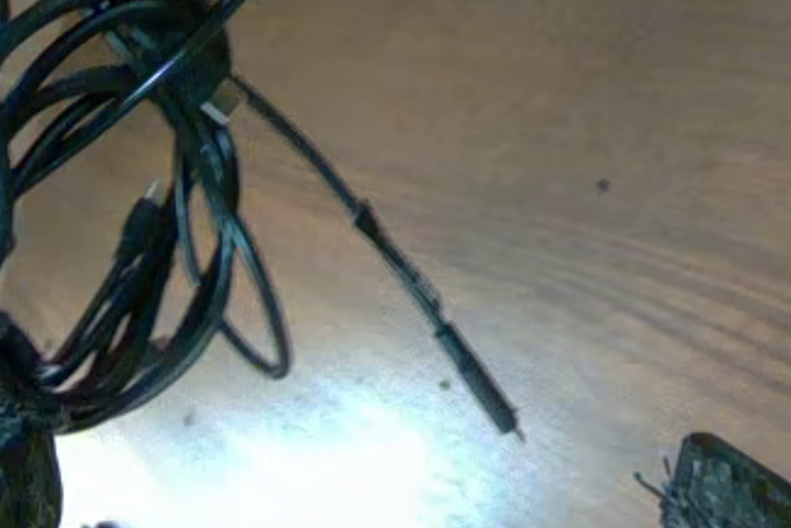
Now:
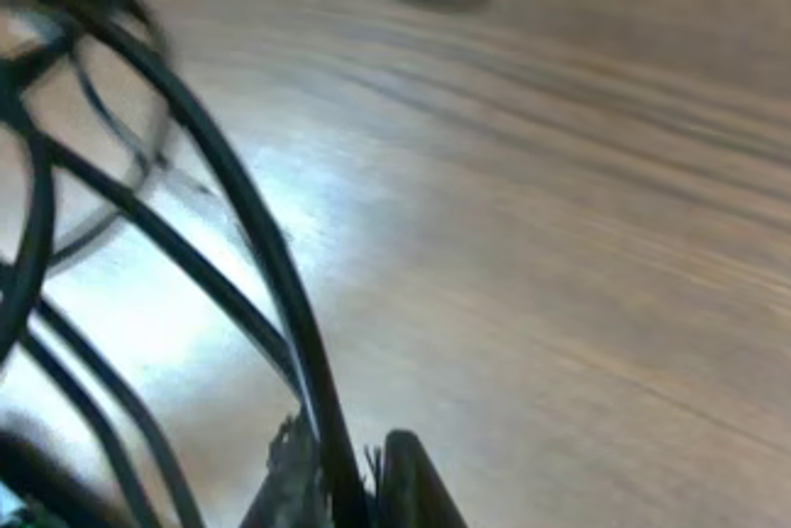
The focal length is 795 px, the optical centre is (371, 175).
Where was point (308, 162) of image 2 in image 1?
[560, 376]
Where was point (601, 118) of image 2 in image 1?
out of view
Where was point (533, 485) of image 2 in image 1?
out of view
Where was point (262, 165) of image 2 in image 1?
[515, 372]
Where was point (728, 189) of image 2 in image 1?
out of view
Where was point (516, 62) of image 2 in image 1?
out of view
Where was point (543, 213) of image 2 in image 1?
out of view
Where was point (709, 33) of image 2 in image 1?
out of view
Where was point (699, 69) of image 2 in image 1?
out of view
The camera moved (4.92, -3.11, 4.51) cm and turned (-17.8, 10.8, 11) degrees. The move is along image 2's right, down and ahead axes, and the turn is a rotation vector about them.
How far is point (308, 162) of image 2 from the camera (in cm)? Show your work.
In image 1: (560, 376)
Lens distortion: small
With the camera's turn undone = (560, 376) rotated by (17.8, -10.8, -11) degrees = (414, 100)
Shift in x = 414 − 308 = 106 px
Pixels from centre = 414 − 371 = 43 px
Depth = (focal length × move right − pixels from centre × move ahead) ÷ shift = (795 × 4.92 − 43 × 4.51) ÷ 106 = (3911.4 − 193.93) ÷ 106 = 3717.47 ÷ 106 = 35.1 cm
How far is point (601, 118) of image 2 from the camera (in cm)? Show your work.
In image 1: out of view, so can't triangulate
Depth ≈ 26.4 cm
